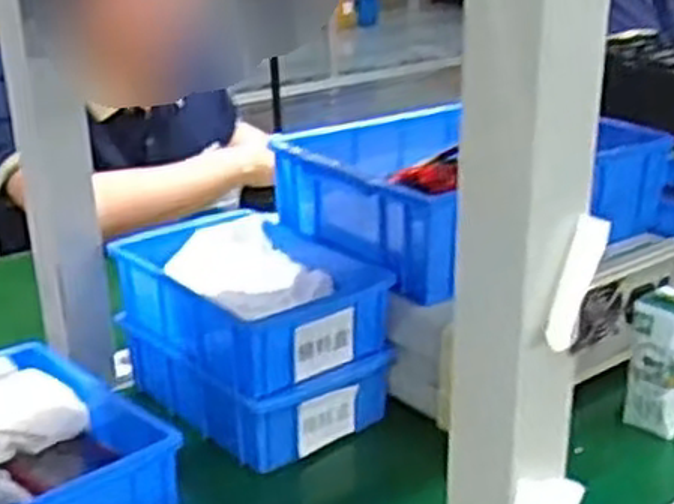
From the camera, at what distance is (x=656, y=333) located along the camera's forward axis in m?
0.721

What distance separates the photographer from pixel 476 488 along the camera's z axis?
0.456 meters

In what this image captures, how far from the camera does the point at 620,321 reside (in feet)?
2.694

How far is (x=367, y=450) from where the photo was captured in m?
0.756

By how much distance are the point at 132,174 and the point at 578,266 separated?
893mm

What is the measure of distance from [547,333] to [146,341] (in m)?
0.444

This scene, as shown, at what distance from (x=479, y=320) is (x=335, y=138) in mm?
486

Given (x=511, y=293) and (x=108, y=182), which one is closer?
(x=511, y=293)

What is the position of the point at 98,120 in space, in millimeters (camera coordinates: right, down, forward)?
(-301, -164, 1277)

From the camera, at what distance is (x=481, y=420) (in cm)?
44.3

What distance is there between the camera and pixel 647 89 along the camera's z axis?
5.063 ft

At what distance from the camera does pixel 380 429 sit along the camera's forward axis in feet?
2.489

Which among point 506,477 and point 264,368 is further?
point 264,368

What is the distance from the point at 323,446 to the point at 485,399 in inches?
12.57

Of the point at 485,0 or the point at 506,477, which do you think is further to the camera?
the point at 506,477

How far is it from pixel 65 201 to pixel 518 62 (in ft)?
1.582

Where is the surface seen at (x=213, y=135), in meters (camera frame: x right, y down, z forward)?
(-0.181, -0.169, 1.479)

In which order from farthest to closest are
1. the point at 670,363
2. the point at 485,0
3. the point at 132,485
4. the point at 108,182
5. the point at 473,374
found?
the point at 108,182, the point at 670,363, the point at 132,485, the point at 473,374, the point at 485,0

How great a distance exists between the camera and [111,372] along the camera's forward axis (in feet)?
2.689

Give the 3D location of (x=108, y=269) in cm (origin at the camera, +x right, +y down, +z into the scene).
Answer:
(-18.6, 1.5, 81.4)

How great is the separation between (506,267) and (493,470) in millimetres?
102

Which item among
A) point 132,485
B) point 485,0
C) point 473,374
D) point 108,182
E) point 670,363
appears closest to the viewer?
point 485,0

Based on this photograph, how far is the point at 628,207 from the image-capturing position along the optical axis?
861 mm
